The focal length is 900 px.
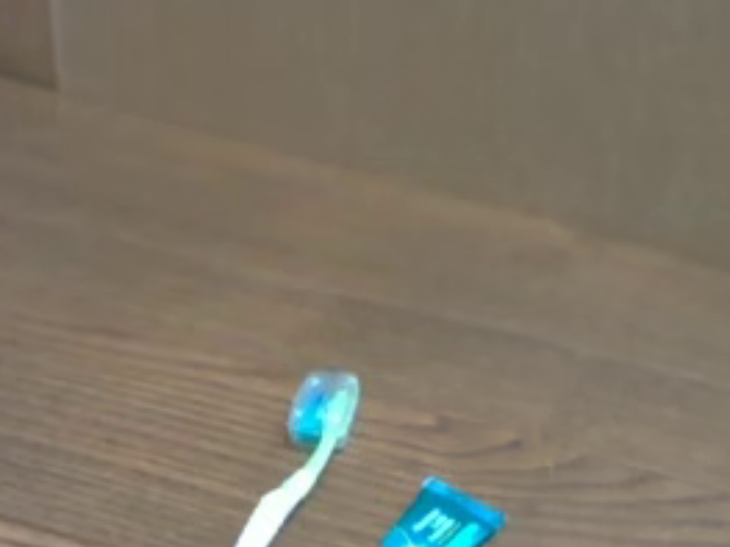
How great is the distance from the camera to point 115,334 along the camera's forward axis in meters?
0.443

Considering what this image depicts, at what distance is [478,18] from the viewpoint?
57.4 cm

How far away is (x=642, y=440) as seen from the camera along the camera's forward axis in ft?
1.324

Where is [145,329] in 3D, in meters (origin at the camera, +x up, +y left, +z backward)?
(-0.027, 0.098, -0.447)

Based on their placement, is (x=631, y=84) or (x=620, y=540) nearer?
(x=620, y=540)

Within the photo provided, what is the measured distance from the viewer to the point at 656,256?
1.918 feet

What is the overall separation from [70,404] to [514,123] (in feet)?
1.091

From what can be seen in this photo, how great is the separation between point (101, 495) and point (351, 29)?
0.363 meters

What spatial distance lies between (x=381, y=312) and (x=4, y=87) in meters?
0.370

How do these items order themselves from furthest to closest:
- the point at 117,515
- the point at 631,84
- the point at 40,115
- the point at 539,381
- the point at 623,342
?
the point at 40,115, the point at 631,84, the point at 623,342, the point at 539,381, the point at 117,515

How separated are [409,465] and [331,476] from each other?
33 mm

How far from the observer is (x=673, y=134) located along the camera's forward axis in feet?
1.838

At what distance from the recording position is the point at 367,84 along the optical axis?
620 mm

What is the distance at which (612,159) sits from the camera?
0.581 metres

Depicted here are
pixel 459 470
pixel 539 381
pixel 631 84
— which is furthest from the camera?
pixel 631 84

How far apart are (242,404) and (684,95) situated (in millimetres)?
334

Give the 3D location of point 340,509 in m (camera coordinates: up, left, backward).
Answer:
(-0.090, 0.009, -0.348)

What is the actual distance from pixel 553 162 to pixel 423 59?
107 millimetres

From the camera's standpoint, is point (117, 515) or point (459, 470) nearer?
point (117, 515)

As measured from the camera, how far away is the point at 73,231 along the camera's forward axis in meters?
0.527

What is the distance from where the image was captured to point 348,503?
352 mm

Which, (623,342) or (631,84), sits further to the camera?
(631,84)

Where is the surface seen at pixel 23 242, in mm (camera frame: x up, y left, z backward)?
(14, 170, -509)
